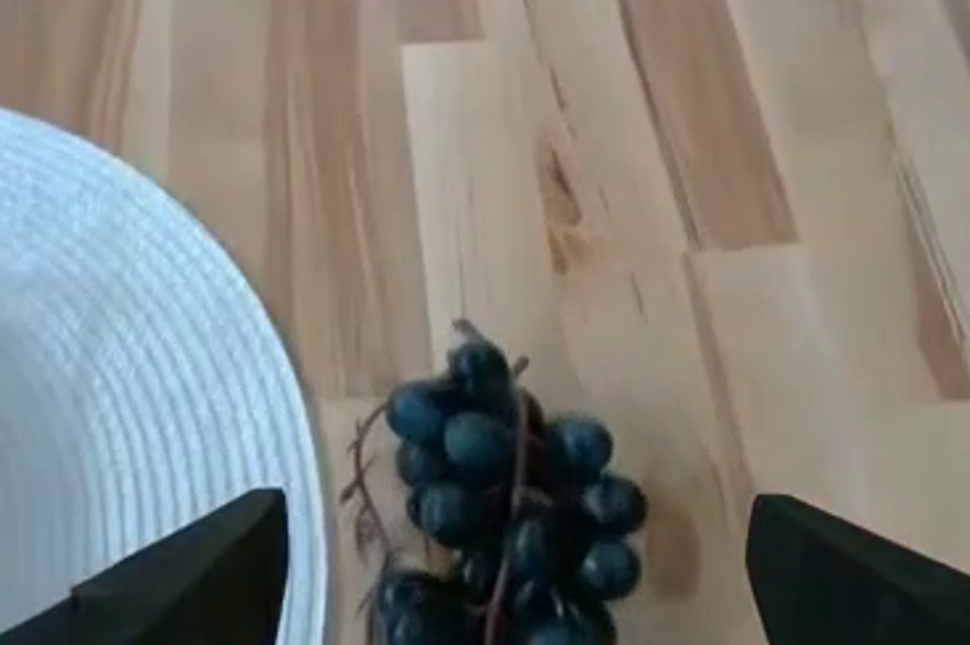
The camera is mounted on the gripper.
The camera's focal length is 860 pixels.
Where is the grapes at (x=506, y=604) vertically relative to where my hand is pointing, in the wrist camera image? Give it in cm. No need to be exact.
down 7 centimetres
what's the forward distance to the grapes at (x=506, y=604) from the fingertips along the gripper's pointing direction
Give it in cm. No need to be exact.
9 centimetres
